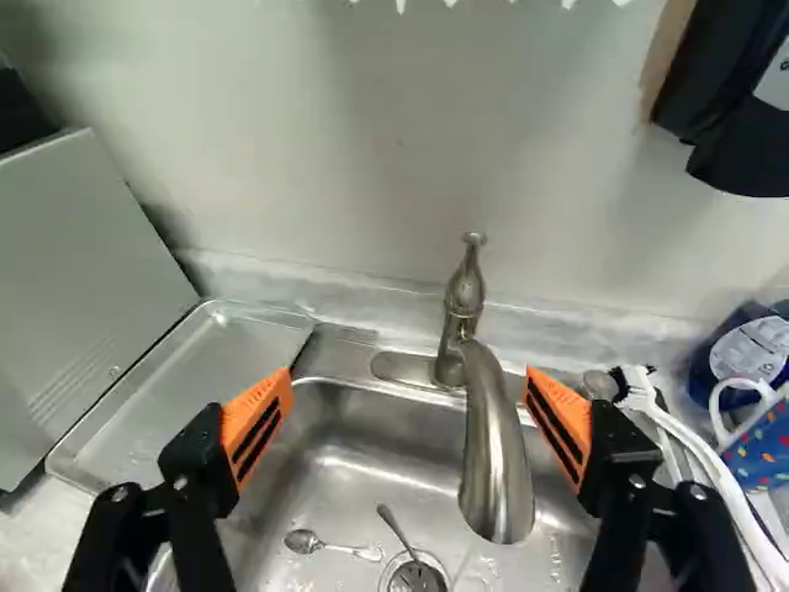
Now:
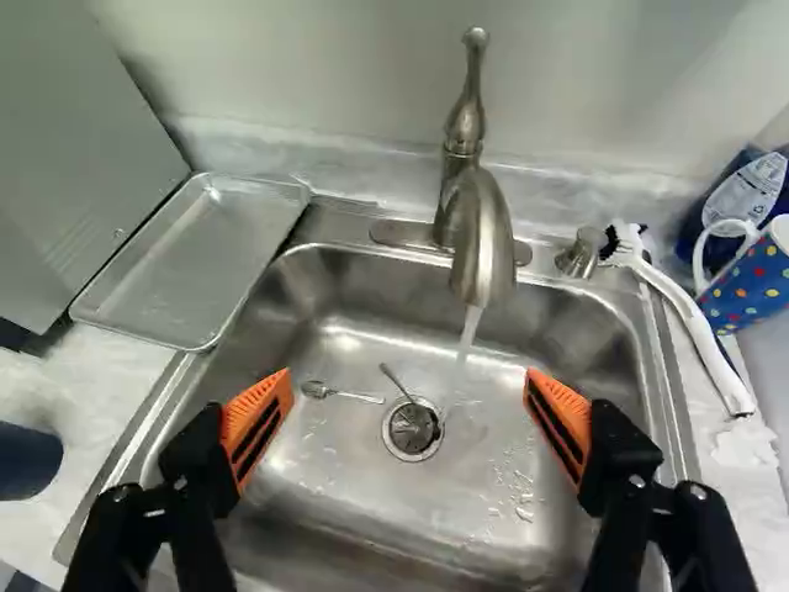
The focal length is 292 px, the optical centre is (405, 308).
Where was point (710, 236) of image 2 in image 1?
[724, 387]
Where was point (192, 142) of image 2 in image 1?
[205, 272]
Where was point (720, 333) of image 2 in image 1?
[751, 493]
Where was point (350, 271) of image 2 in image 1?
[348, 403]
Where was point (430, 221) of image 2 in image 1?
[431, 355]
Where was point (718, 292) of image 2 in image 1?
[742, 451]
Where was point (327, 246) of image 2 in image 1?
[327, 380]
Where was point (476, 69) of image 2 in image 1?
[474, 254]
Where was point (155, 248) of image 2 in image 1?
[150, 381]
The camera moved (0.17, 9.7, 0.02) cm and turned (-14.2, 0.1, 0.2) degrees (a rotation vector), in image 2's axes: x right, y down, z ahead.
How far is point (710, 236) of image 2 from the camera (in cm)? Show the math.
Match in image 1: (724, 387)
Lens distortion: too large to triangulate
Estimated depth ≈ 35.3 cm
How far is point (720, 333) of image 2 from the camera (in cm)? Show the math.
Match in image 1: (751, 493)
Lens distortion: too large to triangulate
Estimated depth ≈ 36.2 cm
